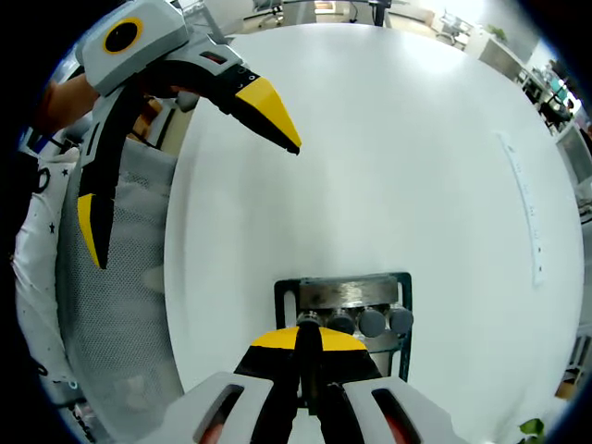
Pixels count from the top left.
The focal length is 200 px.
<question>please estimate depth for the surface at (207, 325)
(A) 0.12 m
(B) 0.19 m
(C) 0.31 m</question>
<answer>B</answer>
<question>What depth would a depth sensor at the camera report for the surface at (323, 186)?
(A) 0.21 m
(B) 0.44 m</question>
<answer>A</answer>
<question>Depth comparison between the surface at (148, 186) and the surface at (333, 307): which is farther?
(A) the surface at (333, 307)
(B) the surface at (148, 186)</question>
<answer>B</answer>
